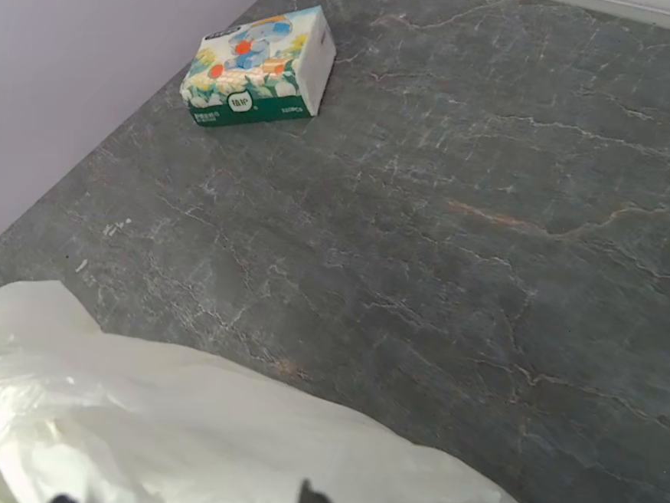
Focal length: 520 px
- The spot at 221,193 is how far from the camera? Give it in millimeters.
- Around 506 mm.
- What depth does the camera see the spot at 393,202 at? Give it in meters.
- Around 0.44 m.
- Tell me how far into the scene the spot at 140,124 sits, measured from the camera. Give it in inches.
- Around 24 in.
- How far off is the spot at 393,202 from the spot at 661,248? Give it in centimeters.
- Around 16 cm.
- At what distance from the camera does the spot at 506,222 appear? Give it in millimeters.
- Around 406 mm.
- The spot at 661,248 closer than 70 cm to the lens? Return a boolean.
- True
